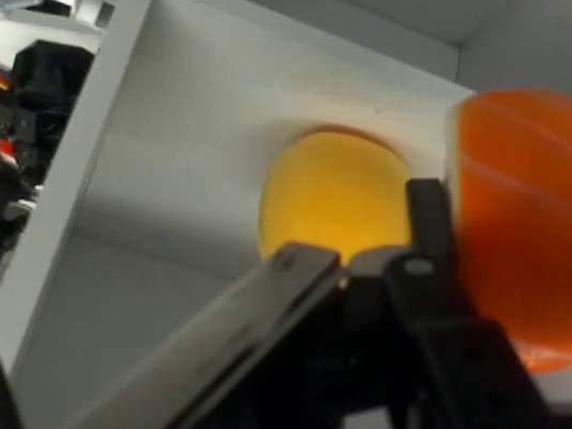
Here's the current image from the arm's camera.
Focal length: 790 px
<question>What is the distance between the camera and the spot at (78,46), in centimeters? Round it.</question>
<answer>113 centimeters</answer>
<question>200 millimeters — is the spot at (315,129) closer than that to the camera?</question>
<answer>No</answer>
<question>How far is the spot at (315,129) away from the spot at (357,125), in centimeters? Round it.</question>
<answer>2 centimeters</answer>
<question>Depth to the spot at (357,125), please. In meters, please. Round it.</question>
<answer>0.30 meters</answer>
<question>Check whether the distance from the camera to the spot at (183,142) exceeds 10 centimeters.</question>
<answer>Yes</answer>
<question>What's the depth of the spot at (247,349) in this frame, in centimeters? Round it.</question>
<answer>10 centimeters</answer>
